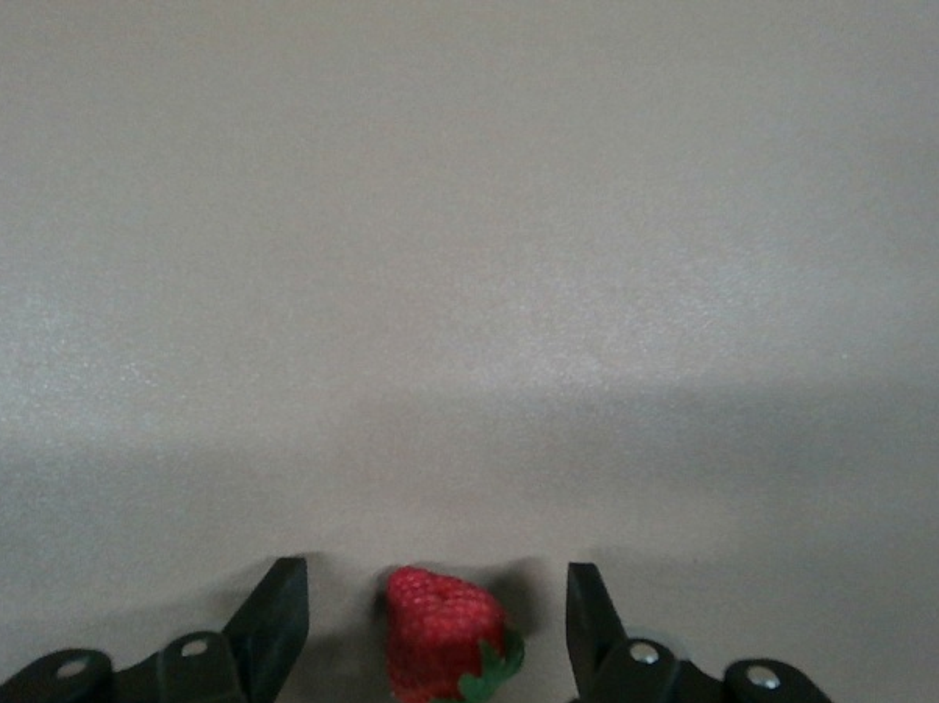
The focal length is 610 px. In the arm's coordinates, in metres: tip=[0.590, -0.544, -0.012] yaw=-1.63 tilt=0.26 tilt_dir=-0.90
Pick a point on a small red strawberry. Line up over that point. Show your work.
Small red strawberry: at (450, 646)
Spot straight below the gripper: (436, 609)
Gap right in the image ≈ -0.001 m
Gap up in the image ≈ 0.001 m
Image right, in the arm's axes = (cos(yaw), sin(yaw)) = (cos(-1.63), sin(-1.63)) = (-0.059, -0.998)
Image up, in the arm's axes = (-sin(yaw), cos(yaw)) = (0.998, -0.059)
Move = gap right × image right + gap up × image up = -0.001 × (-0.059, -0.998) + 0.001 × (0.998, -0.059) = (0.001, 0.001) m
Target = tip + move = (0.590, -0.544) + (0.001, 0.001) = (0.591, -0.543) m
Distance to move = √(0.001² + 0.001²) = 0.001 m
Lined up before moving (within 0.02 m)? 0.001 < 0.02, so yes
